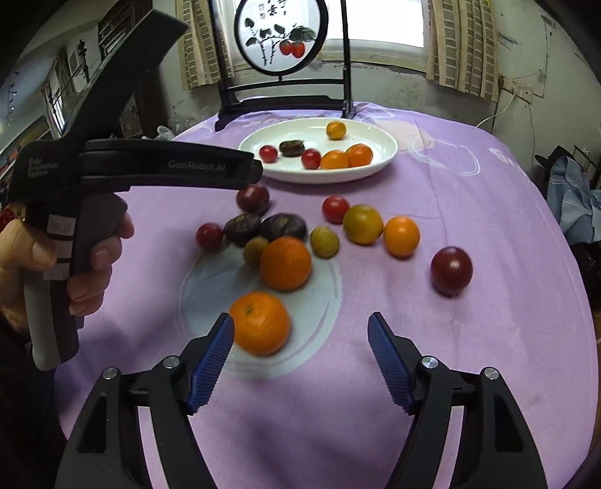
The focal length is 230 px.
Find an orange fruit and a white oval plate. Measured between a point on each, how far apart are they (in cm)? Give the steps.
Orange fruit: pixel (261, 321), depth ~ 14.7 cm
White oval plate: pixel (310, 129), depth ~ 42.1 cm
Offset in the image plane ~ 30.2 cm
Depth offset = 42.1 - 14.7 = 27.4 cm
Distance = sqrt(offset in the image plane**2 + depth offset**2) = sqrt(30.2**2 + 27.4**2) = 40.8 cm
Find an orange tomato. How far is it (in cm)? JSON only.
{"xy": [334, 160], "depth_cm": 28.3}
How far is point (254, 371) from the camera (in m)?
0.155
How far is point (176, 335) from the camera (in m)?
0.177
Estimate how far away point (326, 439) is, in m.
0.118
